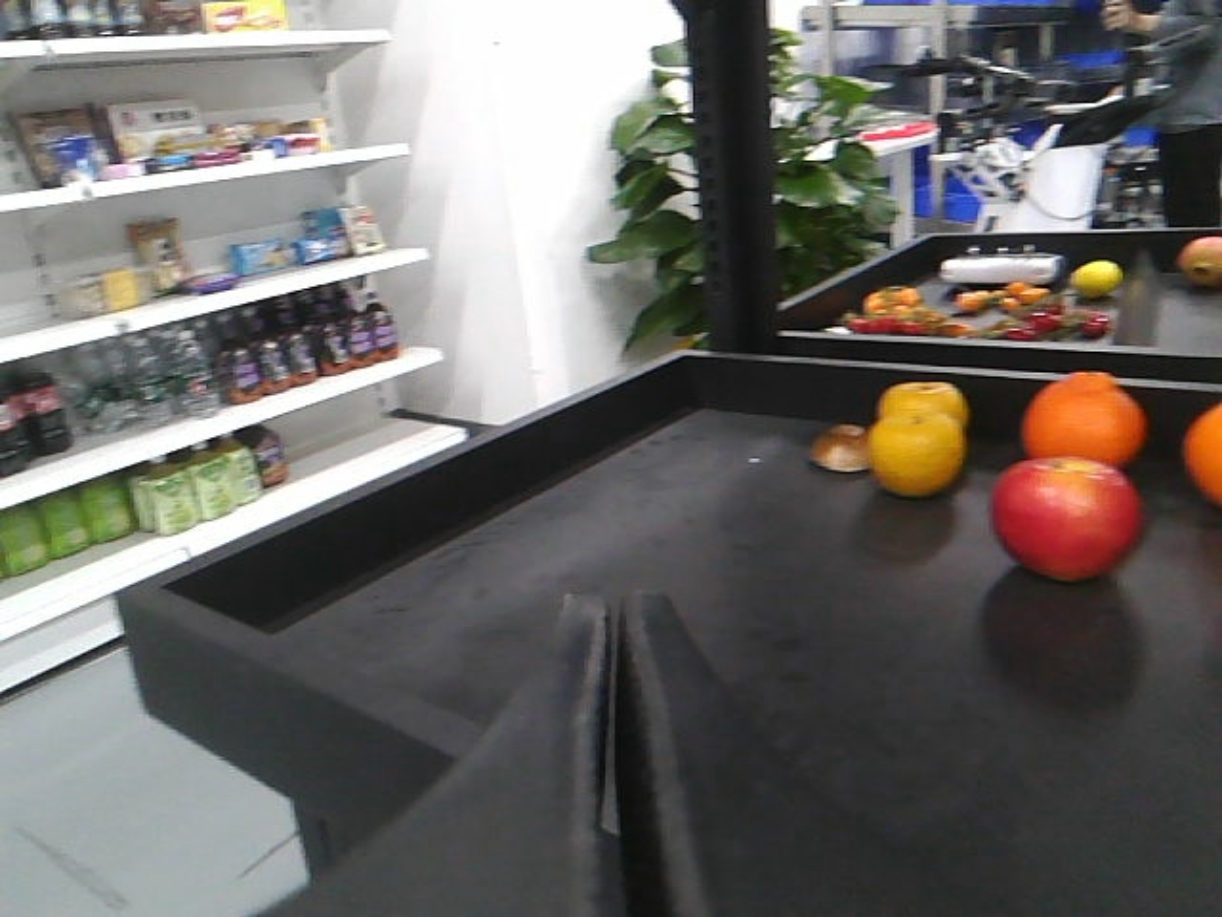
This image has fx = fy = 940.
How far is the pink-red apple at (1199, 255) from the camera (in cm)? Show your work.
True size ≈ 7.1 cm
Endpoints: (1199, 237), (1199, 285)
Apparent size = 285 - 237 = 48 px
Depth = focal length × true size / apparent size = 940 × 7.1 / 48 = 139.0 cm
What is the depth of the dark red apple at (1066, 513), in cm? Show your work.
True size ≈ 8.9 cm
Endpoints: (1066, 457), (1066, 581)
Apparent size = 581 - 457 = 124 px
Depth = focal length × true size / apparent size = 940 × 8.9 / 124 = 67.5 cm
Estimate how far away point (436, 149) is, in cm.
280.7
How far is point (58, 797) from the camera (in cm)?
168.9
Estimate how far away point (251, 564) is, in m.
0.745
